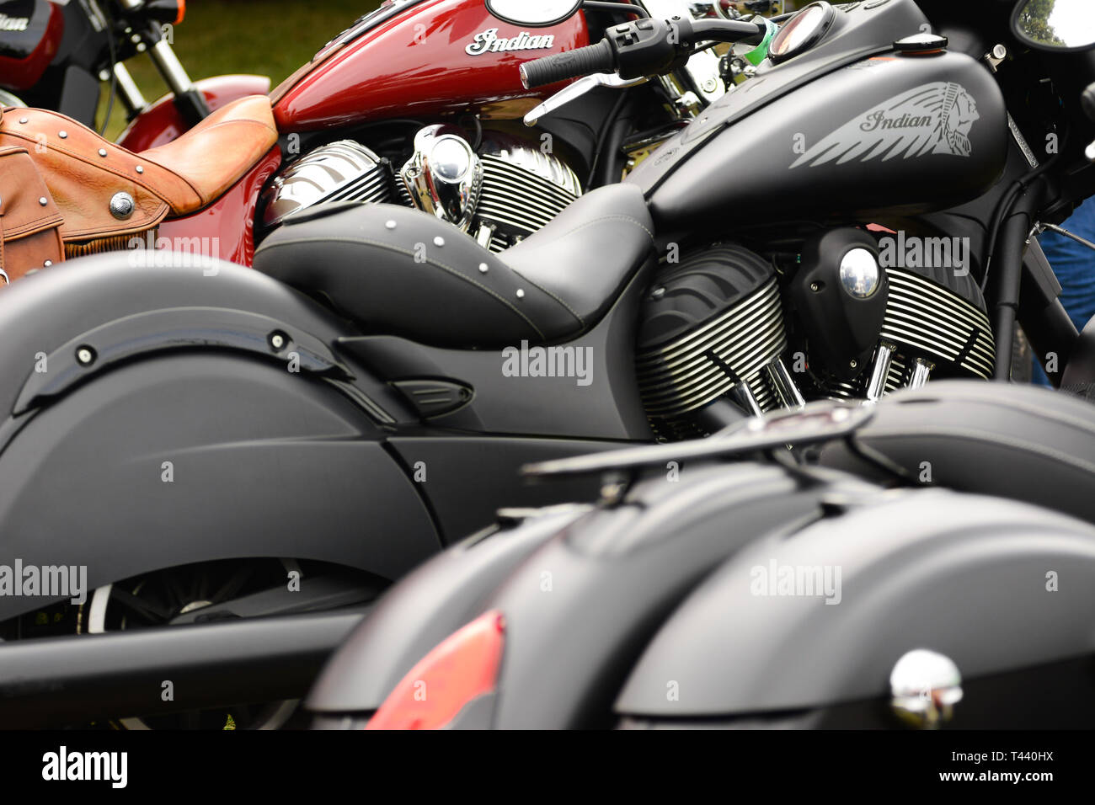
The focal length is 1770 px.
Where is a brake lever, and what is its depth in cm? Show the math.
Position in the image: (579, 93)
Endpoints: (525, 115), (644, 76)
Size in the image = sqrt((644 - 525)^2 + (115 - 76)^2) = 125 px
Actual size ≈ 19.0 cm
Distance from the camera = focal length * actual size / size in the image = 1770 * 19.0 / 125 = 269.0 cm
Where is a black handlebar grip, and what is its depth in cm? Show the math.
Position in the image: (568, 65)
Endpoints: (521, 77), (614, 54)
Size in the image = sqrt((614 - 521)^2 + (77 - 54)^2) = 96 px
Actual size ≈ 14.1 cm
Distance from the camera = focal length * actual size / size in the image = 1770 * 14.1 / 96 = 260.0 cm
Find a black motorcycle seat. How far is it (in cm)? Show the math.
Position in the image: (464, 273)
Endpoints: (254, 266), (652, 257)
Size in the image = sqrt((652 - 254)^2 + (266 - 257)^2) = 398 px
Actual size ≈ 52.3 cm
Distance from the camera = focal length * actual size / size in the image = 1770 * 52.3 / 398 = 232.6 cm
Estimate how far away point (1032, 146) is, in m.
2.85
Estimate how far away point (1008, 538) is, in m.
1.70
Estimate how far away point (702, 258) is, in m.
2.59
